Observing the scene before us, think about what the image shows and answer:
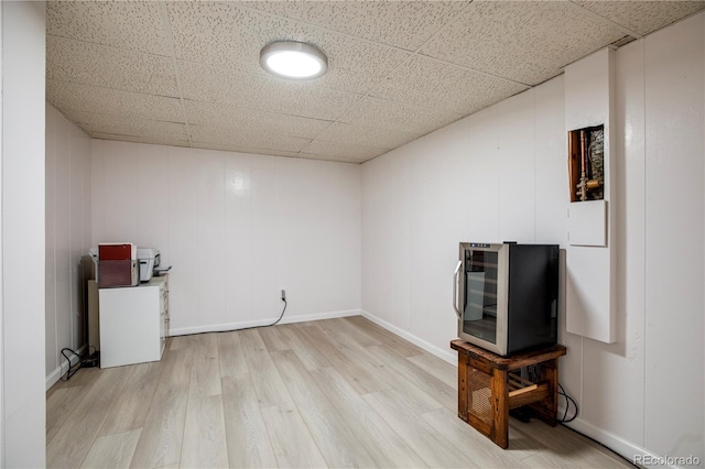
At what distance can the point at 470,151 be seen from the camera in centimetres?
294

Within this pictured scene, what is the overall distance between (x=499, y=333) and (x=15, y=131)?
8.26 feet

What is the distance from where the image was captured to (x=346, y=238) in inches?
195

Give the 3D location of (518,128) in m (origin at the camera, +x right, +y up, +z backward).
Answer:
(1.27, 0.82, -2.51)

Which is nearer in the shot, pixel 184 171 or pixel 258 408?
pixel 258 408

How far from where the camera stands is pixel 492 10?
1.54m

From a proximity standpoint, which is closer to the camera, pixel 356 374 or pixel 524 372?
pixel 524 372

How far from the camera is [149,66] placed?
2061 mm

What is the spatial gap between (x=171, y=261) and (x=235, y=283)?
806 mm

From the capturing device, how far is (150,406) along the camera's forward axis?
2.38 metres

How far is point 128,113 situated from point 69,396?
2360mm

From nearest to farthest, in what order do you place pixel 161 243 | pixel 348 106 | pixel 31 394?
pixel 31 394, pixel 348 106, pixel 161 243

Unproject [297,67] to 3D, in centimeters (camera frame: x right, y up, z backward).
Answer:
(-33, 102, -199)

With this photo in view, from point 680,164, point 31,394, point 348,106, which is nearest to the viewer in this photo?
point 31,394

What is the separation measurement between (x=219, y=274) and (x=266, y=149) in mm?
1726

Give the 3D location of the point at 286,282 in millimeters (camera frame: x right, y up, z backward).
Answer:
(-922, -674, -4590)

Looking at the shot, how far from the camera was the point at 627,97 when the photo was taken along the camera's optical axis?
1859 millimetres

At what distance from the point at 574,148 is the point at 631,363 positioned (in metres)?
1.29

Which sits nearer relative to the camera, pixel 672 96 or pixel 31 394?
pixel 31 394

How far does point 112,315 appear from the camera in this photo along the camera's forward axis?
3.08 metres

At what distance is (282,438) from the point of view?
2025 mm

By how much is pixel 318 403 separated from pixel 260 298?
2269 millimetres

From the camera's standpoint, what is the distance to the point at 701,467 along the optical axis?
1.57 m
